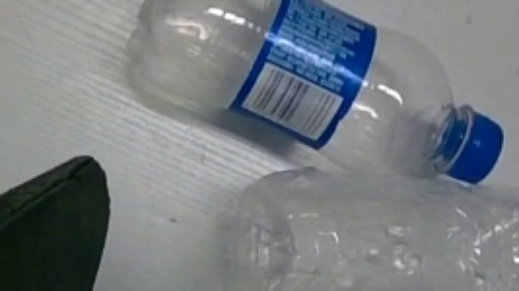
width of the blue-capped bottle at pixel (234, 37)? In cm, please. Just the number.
5.4
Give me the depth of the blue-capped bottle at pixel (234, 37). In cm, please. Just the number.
28.6
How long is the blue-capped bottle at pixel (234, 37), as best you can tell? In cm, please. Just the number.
15.8
